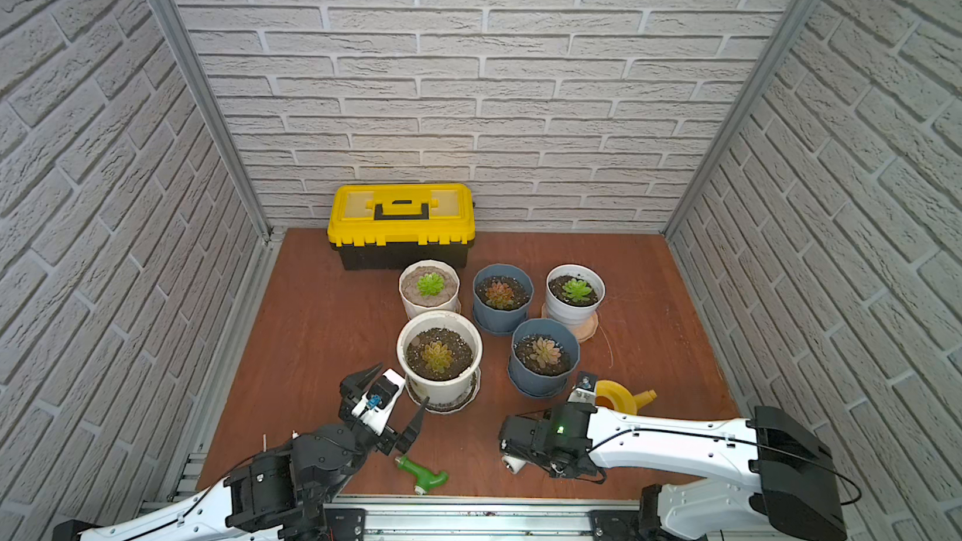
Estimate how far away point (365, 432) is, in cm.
60.0
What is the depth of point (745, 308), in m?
0.955
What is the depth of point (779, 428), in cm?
44.2
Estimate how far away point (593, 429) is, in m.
0.544
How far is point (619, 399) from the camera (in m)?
0.790
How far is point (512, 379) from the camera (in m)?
0.924
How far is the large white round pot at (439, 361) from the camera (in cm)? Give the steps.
Edges: (439, 308), (439, 414)
Real size ≈ 22.6 cm
Apparent size = 414 - 308 = 106 px
Focal length ≈ 420 px
Depth = focal length * real size / apparent size = 420 * 22.6 / 106 = 89.5 cm
